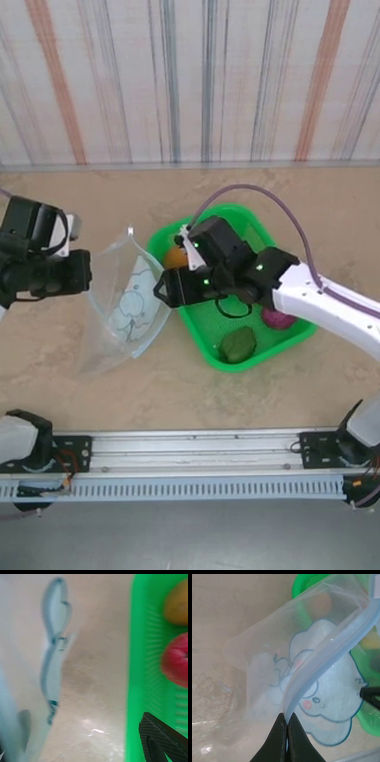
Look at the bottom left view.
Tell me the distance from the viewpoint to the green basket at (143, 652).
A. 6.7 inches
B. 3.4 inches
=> A
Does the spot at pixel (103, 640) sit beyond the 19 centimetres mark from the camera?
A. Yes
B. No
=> A
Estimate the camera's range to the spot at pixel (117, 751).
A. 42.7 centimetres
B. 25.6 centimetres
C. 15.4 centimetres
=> B
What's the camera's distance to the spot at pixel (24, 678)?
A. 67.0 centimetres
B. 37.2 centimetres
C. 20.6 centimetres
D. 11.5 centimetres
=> B
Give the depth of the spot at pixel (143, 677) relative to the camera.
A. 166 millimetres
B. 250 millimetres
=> A
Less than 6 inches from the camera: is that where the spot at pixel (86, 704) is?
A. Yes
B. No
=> B
